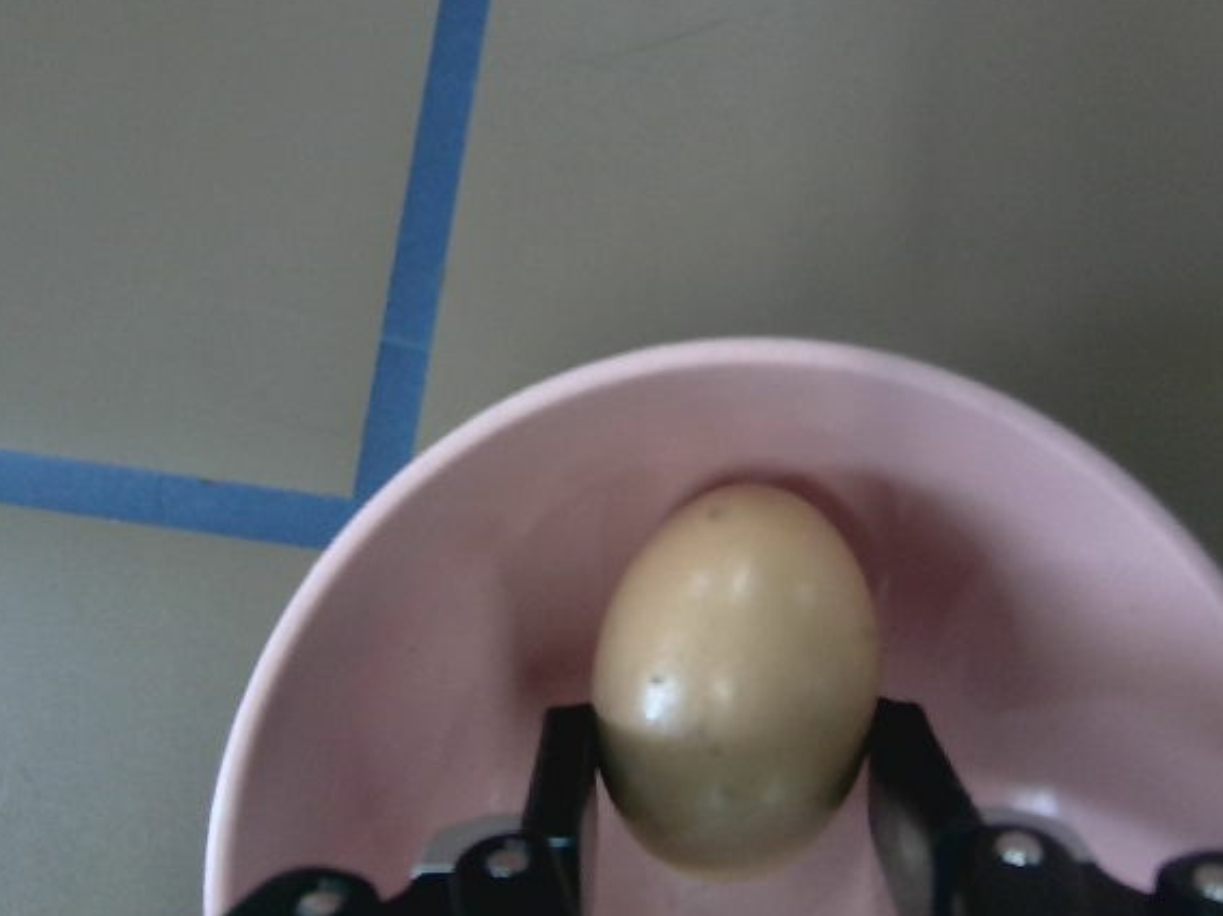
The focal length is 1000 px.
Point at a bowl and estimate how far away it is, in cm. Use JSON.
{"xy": [1094, 677], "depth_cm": 14.7}
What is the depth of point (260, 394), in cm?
18.8
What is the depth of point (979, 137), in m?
0.186
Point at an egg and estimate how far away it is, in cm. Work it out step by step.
Position in the image: (740, 644)
Opposite edges: (693, 870), (777, 489)
Size in the image = √((777 − 693)² + (870 − 489)²) = 390 px
Physical size ≈ 5.5 cm
Depth = focal length × physical size ÷ size in the image = 1000 × 5.5 ÷ 390 = 14.1 cm
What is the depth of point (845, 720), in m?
0.137
